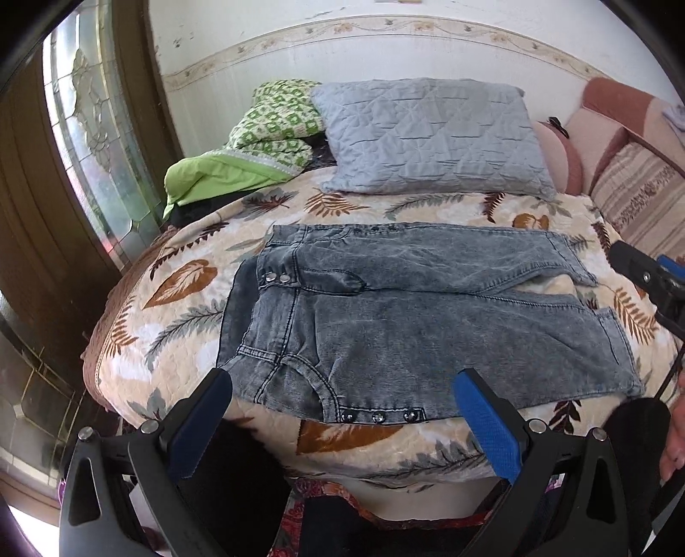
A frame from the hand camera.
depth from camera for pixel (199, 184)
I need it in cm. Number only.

59.9

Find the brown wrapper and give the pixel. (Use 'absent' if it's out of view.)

absent

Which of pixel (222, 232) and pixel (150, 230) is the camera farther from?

pixel (150, 230)

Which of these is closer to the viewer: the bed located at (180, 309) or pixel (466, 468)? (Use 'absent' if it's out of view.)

pixel (466, 468)

